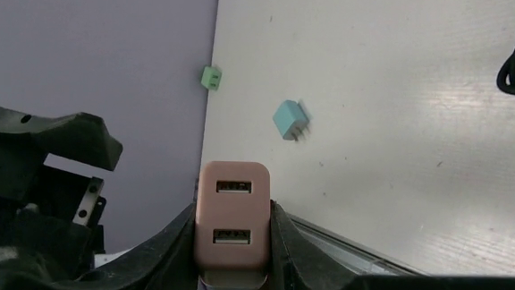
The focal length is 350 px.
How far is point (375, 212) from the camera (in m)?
0.40
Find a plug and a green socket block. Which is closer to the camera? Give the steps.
Plug: pixel (232, 251), depth ≈ 11.6 cm
Green socket block: pixel (211, 74), depth ≈ 74.2 cm
Compare the depths: 11.6 < 74.2
Closer to the camera: plug
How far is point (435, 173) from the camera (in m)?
0.34
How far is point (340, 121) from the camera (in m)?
0.46
